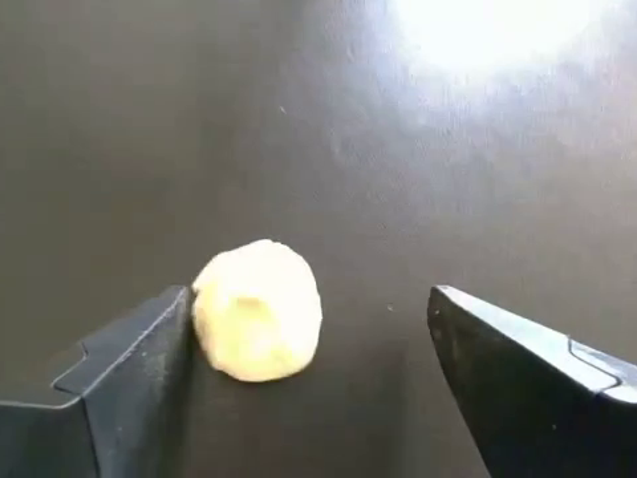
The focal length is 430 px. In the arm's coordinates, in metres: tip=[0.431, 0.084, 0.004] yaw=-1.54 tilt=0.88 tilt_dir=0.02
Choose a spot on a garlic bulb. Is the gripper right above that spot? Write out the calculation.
Garlic bulb: at (256, 310)
Spot straight below the gripper: (321, 319)
Gap right in the picture: about -0.016 m
Gap up in the picture: about 0.000 m
Picture right, in the arm's axes = (cos(yaw), sin(yaw)) = (cos(-1.54), sin(-1.54)) = (0.031, -1.000)
Picture up, in the arm's axes = (-sin(yaw), cos(yaw)) = (1.000, 0.031)
Move = gap right * picture right + gap up * picture up = -0.016 * (0.031, -1.000) + 0.000 * (1.000, 0.031) = (0.000, 0.016) m
New position = tip + move = (0.431, 0.084) + (0.000, 0.016) = (0.431, 0.100) m
Length of the move = sqrt(0.000^2 + 0.016^2) = 0.016 m
Lined up (within 0.02 m)? 0.016 < 0.02, so yes
